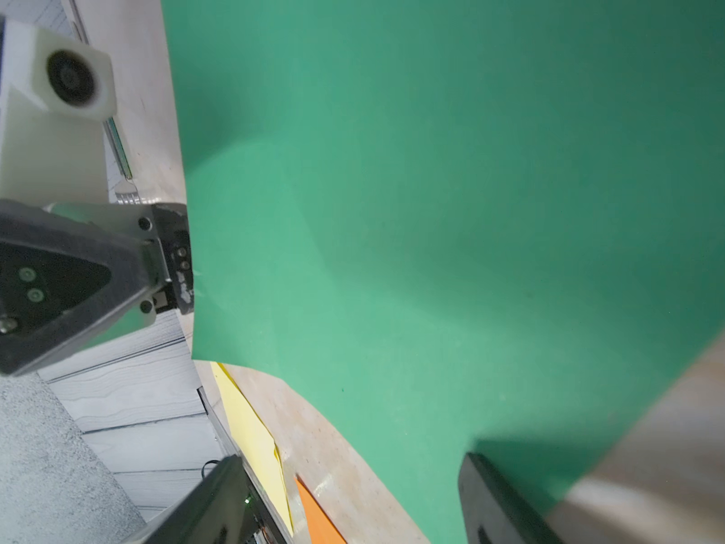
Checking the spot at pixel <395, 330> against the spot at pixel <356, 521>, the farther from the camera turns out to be the spot at pixel <356, 521>.
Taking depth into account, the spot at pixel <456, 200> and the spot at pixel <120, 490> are 97 cm apart.
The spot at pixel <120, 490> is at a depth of 67 cm.
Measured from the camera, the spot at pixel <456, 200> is 7 cm away.
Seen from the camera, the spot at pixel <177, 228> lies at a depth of 16 cm.
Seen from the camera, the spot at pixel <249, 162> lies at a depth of 11 cm.
